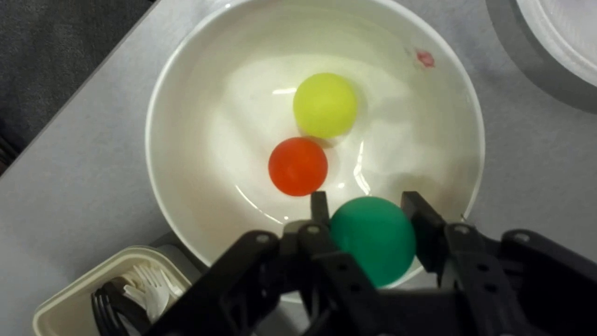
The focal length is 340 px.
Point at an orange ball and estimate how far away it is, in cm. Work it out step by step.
Position in the image: (297, 166)
Edges: (268, 166), (328, 166)
Size in the image = 328 − 268 = 60 px
Physical size ≈ 4.0 cm
Distance = focal length × physical size / size in the image = 340 × 4.0 / 60 = 22.7 cm
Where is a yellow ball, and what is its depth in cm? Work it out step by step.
Position in the image: (325, 105)
Edges: (325, 73), (325, 139)
Size in the image = 139 − 73 = 66 px
Physical size ≈ 4.1 cm
Distance = focal length × physical size / size in the image = 340 × 4.1 / 66 = 21.1 cm
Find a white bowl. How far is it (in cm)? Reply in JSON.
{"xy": [196, 116], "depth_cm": 20.9}
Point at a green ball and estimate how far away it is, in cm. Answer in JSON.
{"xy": [372, 247], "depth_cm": 14.8}
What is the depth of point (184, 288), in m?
0.256
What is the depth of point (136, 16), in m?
1.028
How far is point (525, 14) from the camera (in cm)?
19.8
